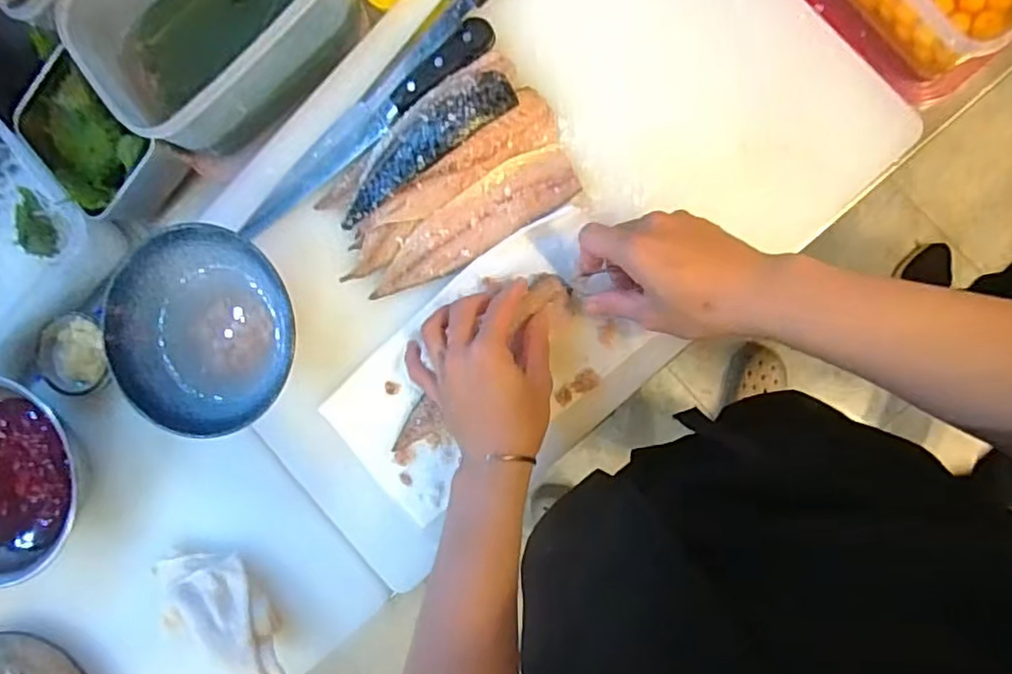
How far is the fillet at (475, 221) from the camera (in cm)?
54.4
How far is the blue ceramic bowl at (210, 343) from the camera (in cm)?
55.3
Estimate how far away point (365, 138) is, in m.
0.544
